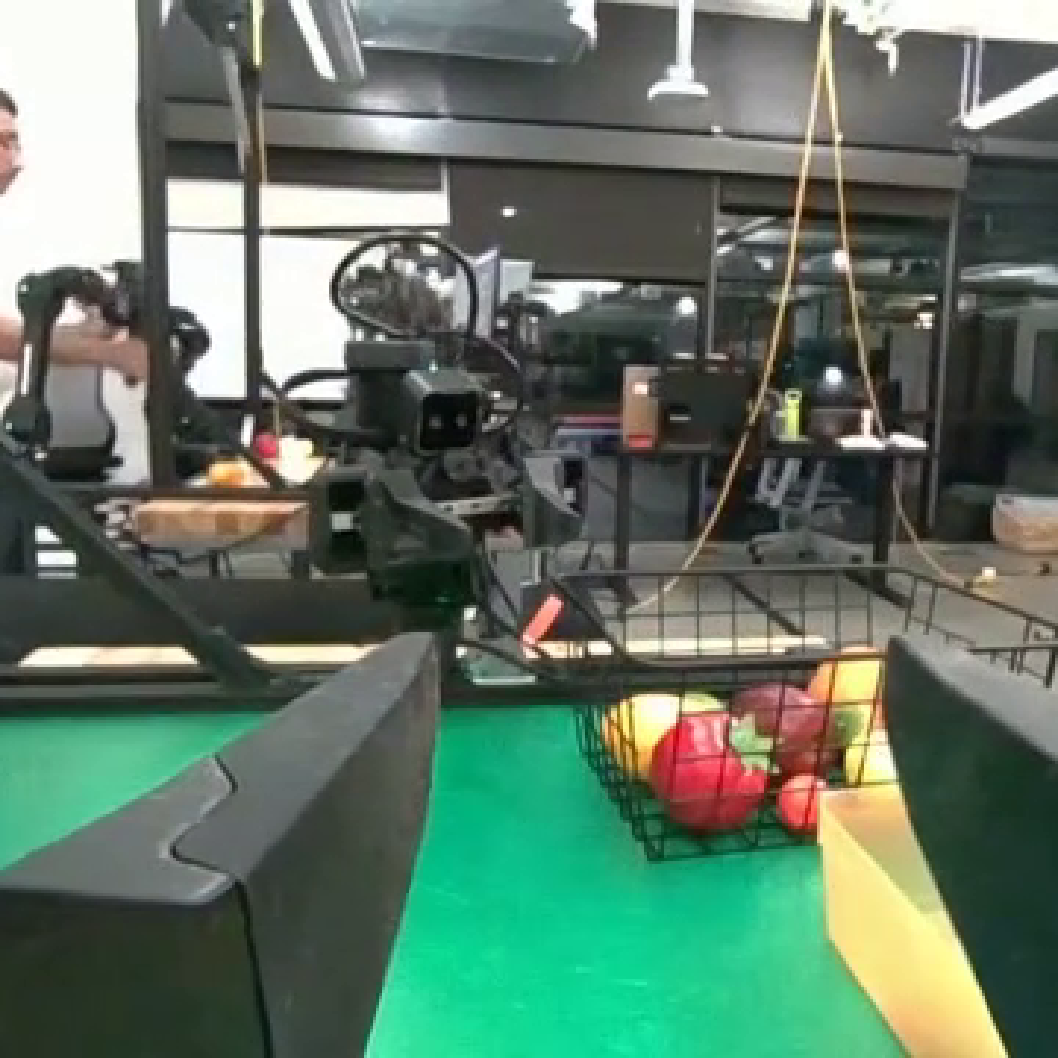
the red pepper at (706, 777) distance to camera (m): 0.536
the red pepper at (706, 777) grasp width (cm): 6.5
